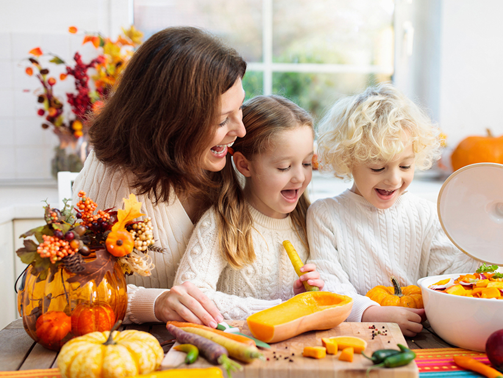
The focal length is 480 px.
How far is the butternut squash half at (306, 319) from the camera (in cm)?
86.0
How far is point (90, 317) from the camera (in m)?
0.829
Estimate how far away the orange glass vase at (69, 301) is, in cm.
83.0
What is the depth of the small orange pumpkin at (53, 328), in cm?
82.2
